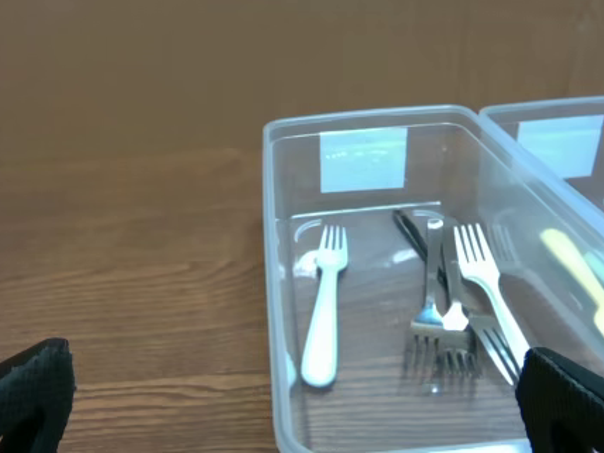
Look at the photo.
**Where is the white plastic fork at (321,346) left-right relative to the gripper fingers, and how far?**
Best guess: 0.014 metres right.

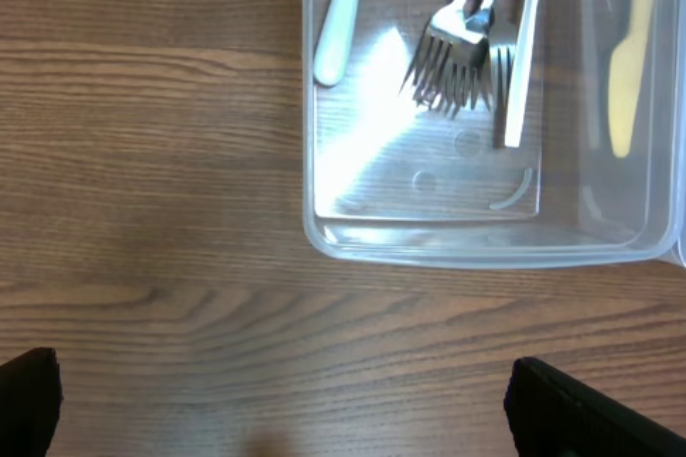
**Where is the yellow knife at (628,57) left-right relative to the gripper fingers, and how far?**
Best guess: 0.237 metres right.

